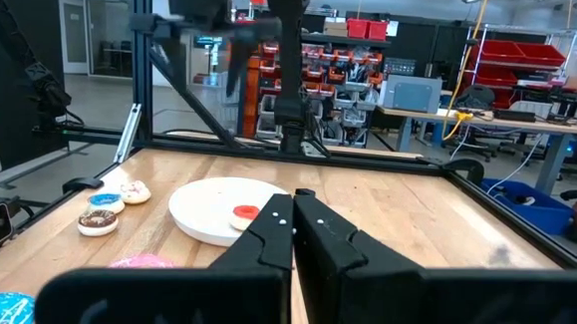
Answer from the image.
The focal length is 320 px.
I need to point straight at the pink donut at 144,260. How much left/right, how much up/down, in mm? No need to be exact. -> left by 134 / down by 176
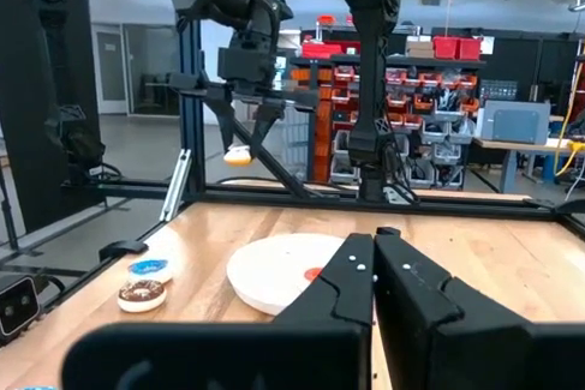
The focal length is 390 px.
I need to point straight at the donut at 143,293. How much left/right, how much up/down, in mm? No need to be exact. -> left by 223 / down by 216
